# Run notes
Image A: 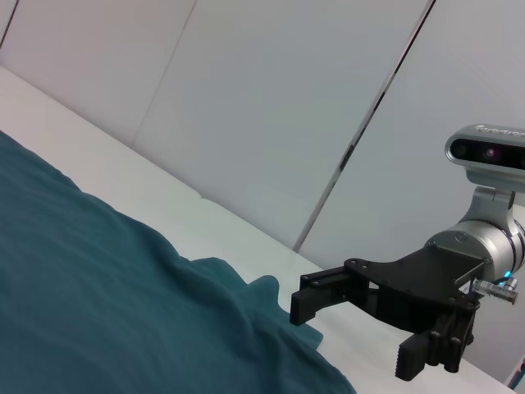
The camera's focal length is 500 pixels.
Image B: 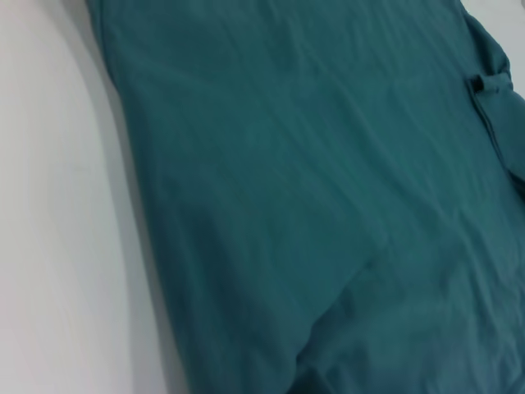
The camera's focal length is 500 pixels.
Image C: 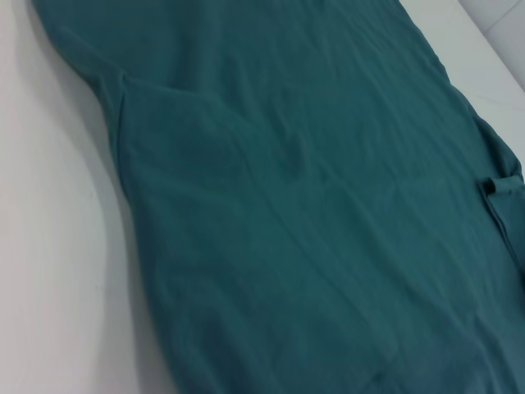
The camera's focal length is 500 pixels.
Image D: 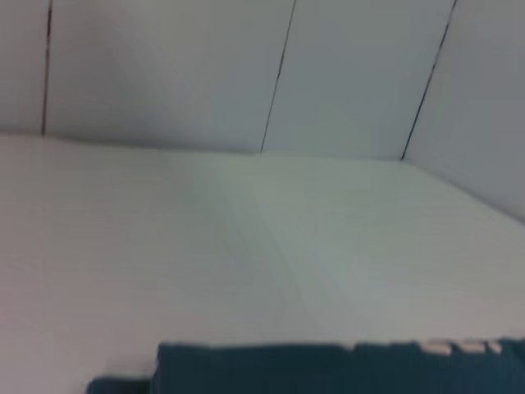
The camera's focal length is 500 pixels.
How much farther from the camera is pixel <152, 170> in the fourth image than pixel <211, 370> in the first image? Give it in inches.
15.5 inches
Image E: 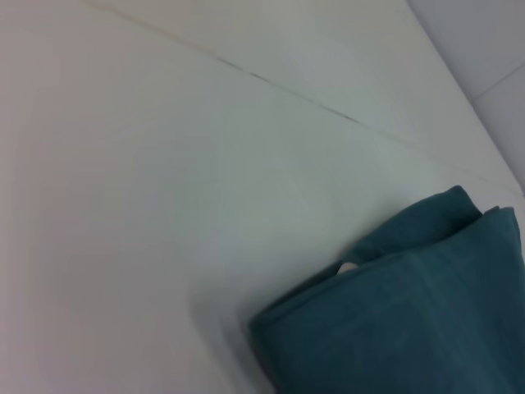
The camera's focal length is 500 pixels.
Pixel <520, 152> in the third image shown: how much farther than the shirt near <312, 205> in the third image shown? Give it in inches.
approx. 12.4 inches
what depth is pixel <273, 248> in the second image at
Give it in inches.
approx. 9.5 inches
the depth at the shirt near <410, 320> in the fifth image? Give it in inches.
approx. 9.4 inches
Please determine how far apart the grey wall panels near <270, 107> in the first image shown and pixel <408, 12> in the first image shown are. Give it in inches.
approx. 9.9 inches
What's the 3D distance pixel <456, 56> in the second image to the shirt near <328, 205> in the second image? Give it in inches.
approx. 11.8 inches
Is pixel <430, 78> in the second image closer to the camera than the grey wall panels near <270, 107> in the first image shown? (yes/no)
yes
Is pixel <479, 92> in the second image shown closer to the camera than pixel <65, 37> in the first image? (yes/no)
yes
